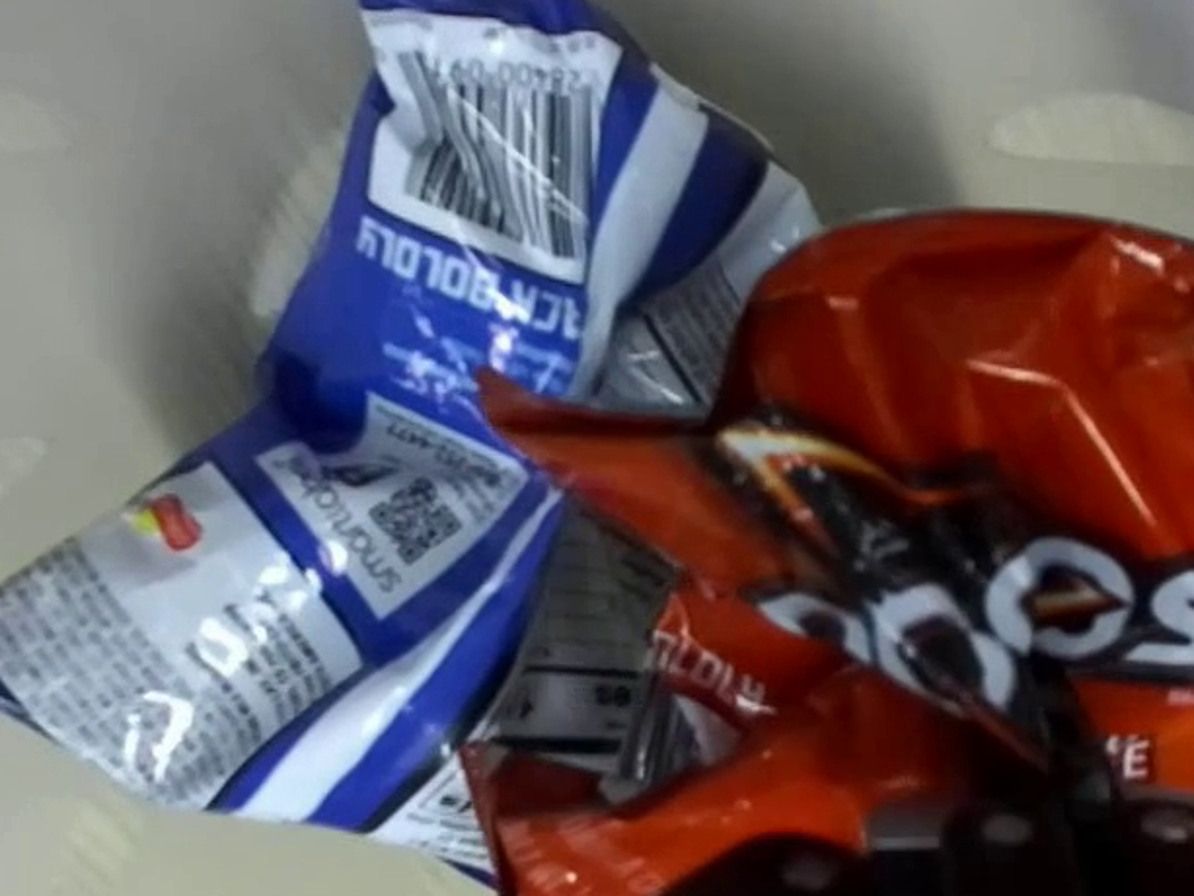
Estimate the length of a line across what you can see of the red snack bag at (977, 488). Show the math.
Physical size ≈ 5.8 cm
Edge pixels: (936, 215), (1019, 757)
Size in the image = √((1019 − 936)² + (757 − 215)²) = 548 px
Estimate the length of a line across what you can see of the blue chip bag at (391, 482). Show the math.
Physical size ≈ 11.8 cm
Edge pixels: (188, 808), (653, 65)
Size in the image = √((653 − 188)² + (808 − 65)²) = 877 px
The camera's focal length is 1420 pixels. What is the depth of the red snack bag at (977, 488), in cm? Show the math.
Depth = focal length × physical size ÷ size in the image = 1420 × 5.8 ÷ 548 = 15.0 cm
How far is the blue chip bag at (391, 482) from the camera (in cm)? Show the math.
Depth = focal length × physical size ÷ size in the image = 1420 × 11.8 ÷ 877 = 19.1 cm
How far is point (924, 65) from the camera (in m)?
0.22
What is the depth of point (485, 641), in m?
0.19
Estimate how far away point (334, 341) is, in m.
0.20
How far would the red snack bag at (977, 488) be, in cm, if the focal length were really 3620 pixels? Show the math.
Depth = focal length × physical size ÷ size in the image = 3620 × 5.8 ÷ 548 = 38.3 cm
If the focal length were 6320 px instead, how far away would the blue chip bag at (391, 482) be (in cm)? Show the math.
Depth = focal length × physical size ÷ size in the image = 6320 × 11.8 ÷ 877 = 85.0 cm
